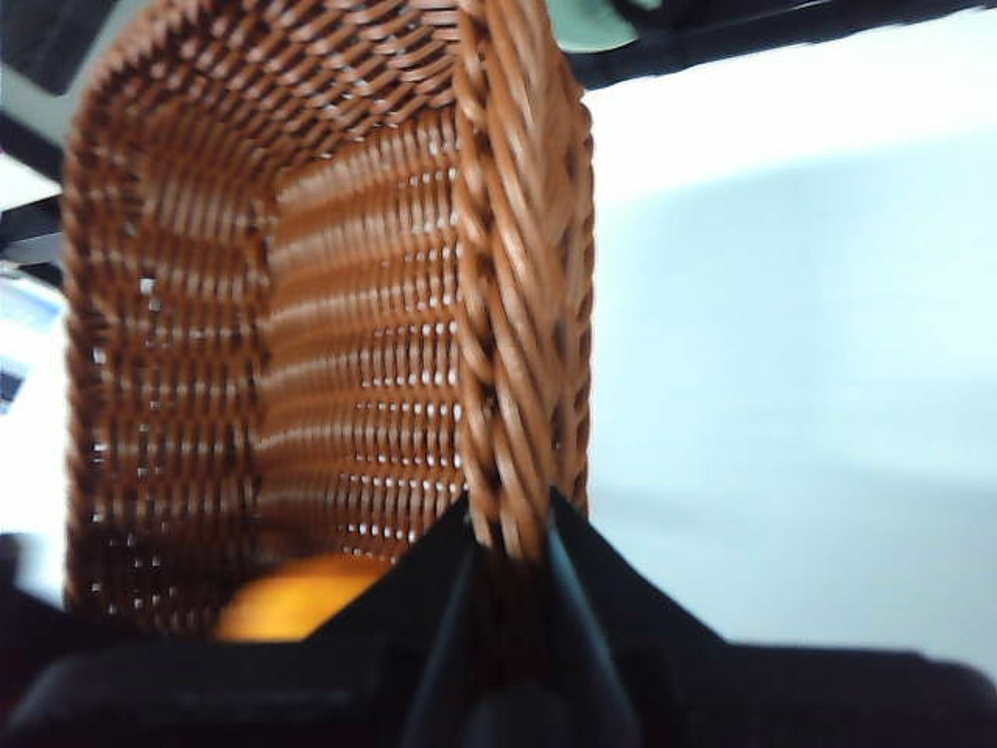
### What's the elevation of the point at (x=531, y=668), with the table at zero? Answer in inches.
8.1 inches

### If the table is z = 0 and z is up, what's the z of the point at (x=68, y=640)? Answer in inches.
7.6 inches

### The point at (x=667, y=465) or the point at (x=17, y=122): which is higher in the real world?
The point at (x=17, y=122)

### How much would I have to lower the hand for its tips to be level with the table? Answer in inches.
7.7 inches

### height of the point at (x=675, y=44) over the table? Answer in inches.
0.7 inches

